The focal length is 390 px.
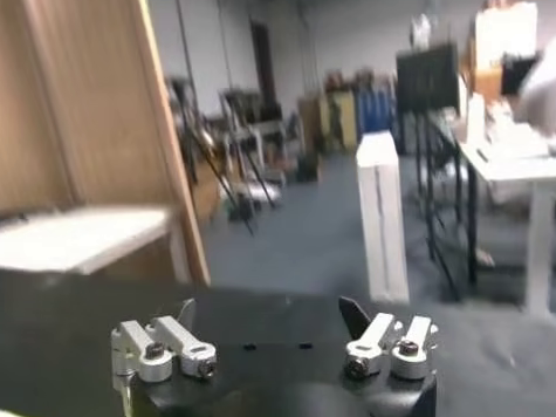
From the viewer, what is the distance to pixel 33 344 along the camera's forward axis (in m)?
0.550

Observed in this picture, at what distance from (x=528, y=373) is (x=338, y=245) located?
8.668ft

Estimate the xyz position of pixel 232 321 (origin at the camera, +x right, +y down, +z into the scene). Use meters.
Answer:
(-0.067, 0.163, 0.551)

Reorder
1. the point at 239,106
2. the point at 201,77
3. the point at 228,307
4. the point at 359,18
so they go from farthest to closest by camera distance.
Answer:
the point at 359,18
the point at 201,77
the point at 239,106
the point at 228,307

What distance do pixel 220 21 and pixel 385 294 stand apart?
6377 millimetres

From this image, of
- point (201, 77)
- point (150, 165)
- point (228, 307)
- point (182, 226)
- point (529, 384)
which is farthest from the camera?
point (201, 77)

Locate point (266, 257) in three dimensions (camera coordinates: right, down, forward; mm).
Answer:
(-96, 375, 2980)

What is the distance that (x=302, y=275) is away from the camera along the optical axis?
259.0cm

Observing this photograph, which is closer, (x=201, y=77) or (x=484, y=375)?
(x=484, y=375)

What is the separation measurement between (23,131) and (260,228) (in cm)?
211.8

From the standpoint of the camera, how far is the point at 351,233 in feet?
10.676

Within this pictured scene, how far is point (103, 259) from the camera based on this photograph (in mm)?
1048

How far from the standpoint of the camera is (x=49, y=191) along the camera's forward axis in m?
2.157

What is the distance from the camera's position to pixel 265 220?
387.1cm

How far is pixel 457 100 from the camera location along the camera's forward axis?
6.175 ft

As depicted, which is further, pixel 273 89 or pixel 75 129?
pixel 273 89

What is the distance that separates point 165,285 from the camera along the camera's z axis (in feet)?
2.289

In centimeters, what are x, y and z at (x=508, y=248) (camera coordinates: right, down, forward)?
(144.6, 25.5, 251.8)

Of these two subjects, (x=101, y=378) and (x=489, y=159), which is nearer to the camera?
(x=101, y=378)

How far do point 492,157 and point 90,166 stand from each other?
1.625 meters

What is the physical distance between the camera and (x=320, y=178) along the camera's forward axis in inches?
214.25

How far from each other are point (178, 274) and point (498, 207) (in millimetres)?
2854

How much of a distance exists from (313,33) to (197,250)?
261.36 inches
